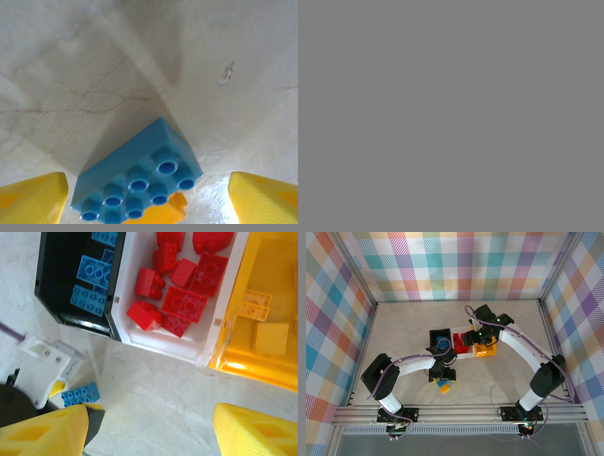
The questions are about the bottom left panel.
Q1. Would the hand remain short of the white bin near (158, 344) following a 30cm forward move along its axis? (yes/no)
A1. No

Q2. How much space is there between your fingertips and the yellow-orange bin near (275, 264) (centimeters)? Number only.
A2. 23.7

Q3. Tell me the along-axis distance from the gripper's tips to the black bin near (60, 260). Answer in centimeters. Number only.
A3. 21.9

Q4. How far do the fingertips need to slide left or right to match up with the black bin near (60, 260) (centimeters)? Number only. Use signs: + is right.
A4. -12.6

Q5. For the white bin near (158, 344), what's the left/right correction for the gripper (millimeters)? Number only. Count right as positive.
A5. 13

